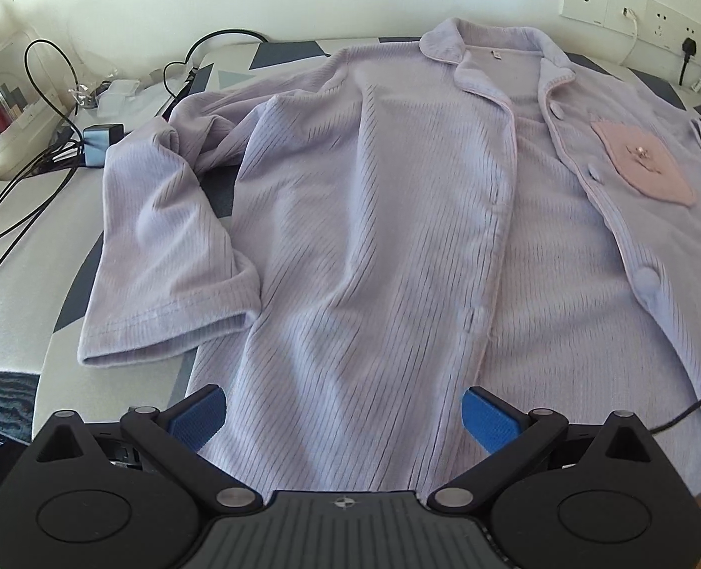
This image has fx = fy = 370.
Prompt: So which is further, point x=315, y=39 or point x=312, y=96?
Response: Point x=315, y=39

Prompt: Kindly provide the distance between point x=626, y=136 and point x=230, y=418.
Response: Around 44.3 centimeters

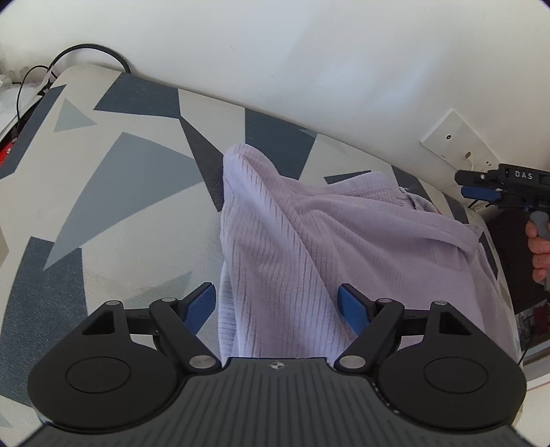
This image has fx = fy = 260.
Prompt: So which is further, point x=208, y=327 or point x=286, y=111?
Response: Point x=286, y=111

Prompt: Kindly provide the distance between point x=408, y=240 and point x=249, y=187.
Response: Around 15.2 centimeters

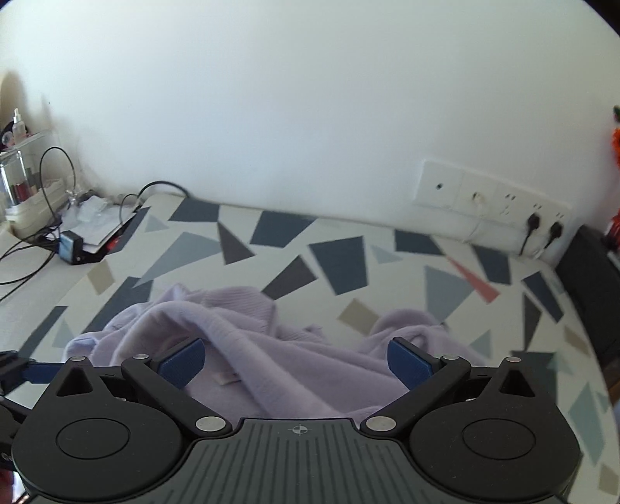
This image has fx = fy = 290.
Prompt: So which is further, point x=69, y=141 or point x=242, y=260?
Response: Point x=69, y=141

Prompt: Kindly provide the distance between point x=150, y=296 and point x=335, y=159.
Response: Around 38.9 centimeters

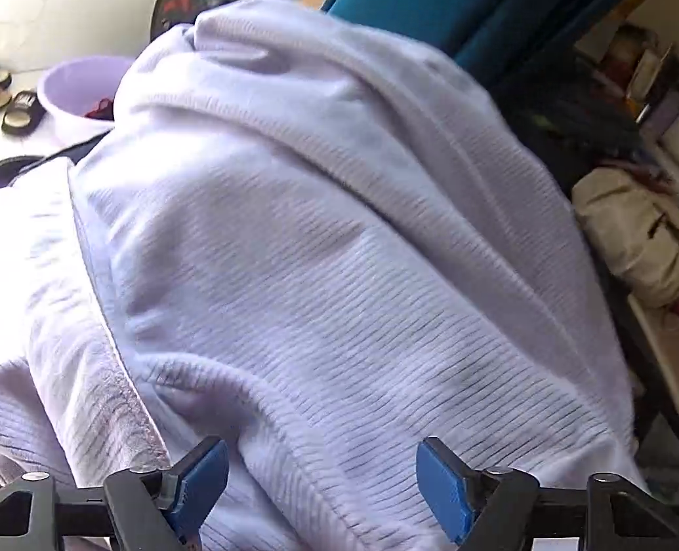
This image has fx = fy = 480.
Prompt: So which is further, point x=390, y=323 or point x=624, y=208?
Response: Point x=624, y=208

Prompt: Kindly provide the distance between point x=445, y=32 and point x=317, y=205.
Response: Around 37.8 centimeters

